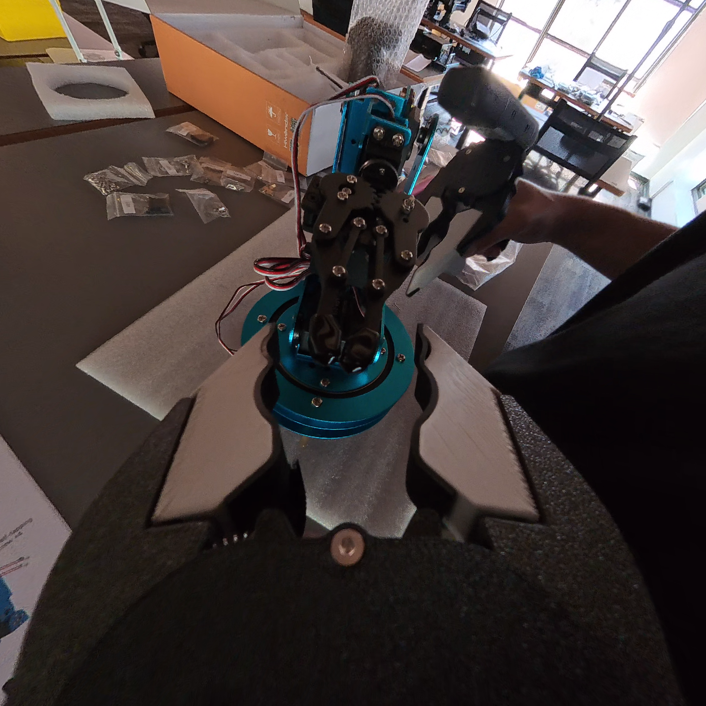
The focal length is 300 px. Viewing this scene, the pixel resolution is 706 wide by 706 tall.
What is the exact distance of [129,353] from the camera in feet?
0.793

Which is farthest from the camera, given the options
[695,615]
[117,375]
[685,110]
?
[685,110]

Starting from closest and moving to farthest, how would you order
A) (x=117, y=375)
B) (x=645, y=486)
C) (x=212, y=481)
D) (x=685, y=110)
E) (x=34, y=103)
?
(x=212, y=481), (x=645, y=486), (x=117, y=375), (x=34, y=103), (x=685, y=110)

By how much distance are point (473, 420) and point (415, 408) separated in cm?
20.2

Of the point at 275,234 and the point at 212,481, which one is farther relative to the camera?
the point at 275,234

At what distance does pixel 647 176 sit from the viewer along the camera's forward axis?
4.473 m

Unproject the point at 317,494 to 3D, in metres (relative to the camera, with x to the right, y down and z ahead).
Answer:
(-0.026, 0.105, 0.222)

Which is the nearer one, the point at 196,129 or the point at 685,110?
the point at 196,129

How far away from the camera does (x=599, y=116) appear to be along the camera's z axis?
2030 mm

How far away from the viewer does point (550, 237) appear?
35.4 centimetres

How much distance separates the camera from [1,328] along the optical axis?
23.1 centimetres

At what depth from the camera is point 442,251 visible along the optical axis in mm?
299

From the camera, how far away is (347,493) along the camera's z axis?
227 millimetres

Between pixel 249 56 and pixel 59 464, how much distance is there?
0.595 m

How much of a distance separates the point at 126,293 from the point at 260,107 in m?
0.321

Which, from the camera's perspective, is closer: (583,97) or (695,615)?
(695,615)

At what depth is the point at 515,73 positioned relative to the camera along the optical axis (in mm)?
4503

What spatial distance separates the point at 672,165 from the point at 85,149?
253.68 inches

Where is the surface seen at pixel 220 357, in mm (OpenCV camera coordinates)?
(-115, 4, 259)

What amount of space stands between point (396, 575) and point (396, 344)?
0.179 m

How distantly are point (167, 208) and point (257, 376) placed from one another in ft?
1.140

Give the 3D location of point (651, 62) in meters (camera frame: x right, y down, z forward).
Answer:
(3.862, -3.750, 3.877)

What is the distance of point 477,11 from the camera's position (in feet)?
10.864
